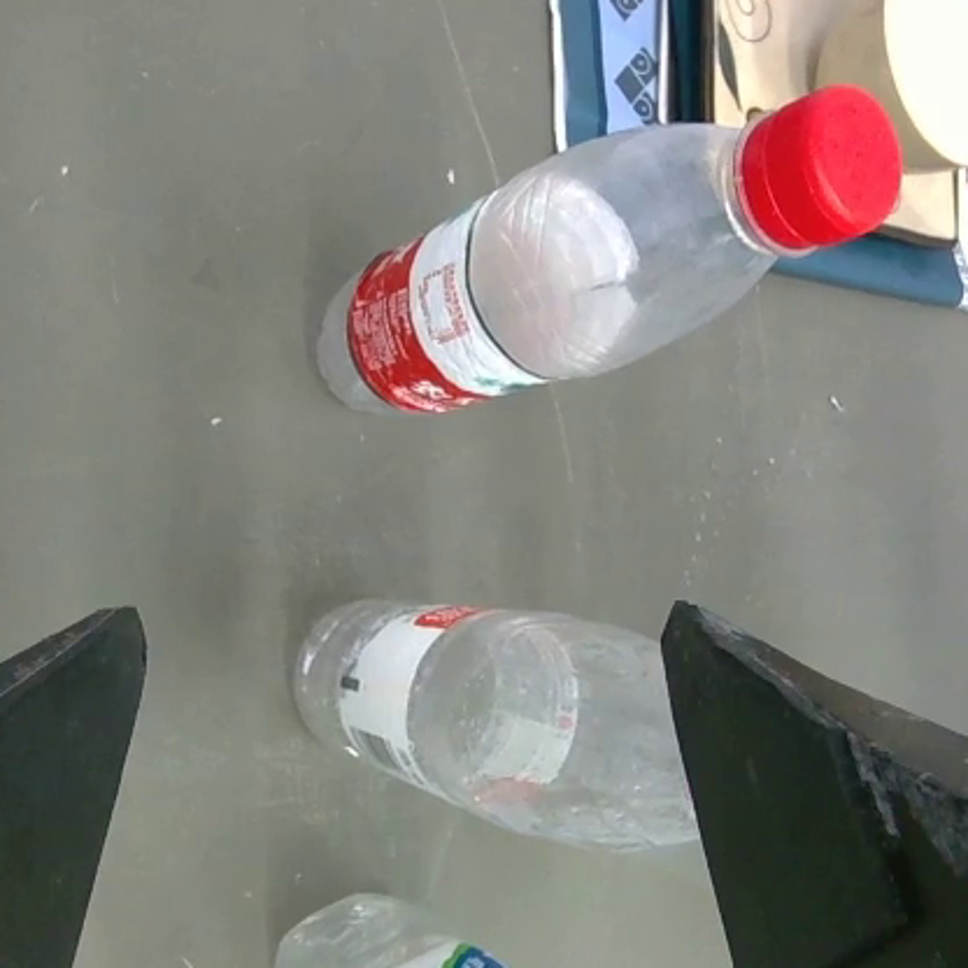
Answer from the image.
If this photo were rotated 180 degrees, which side of the white-capped bottle located at (529, 720) would the cap located at (817, 164) be on: left or right?
=> Left.
Which should a helper touch first if told to work through the objects from right to left in this photo, the cap located at (817, 164) or the white-capped bottle located at (529, 720)?
=> The cap.
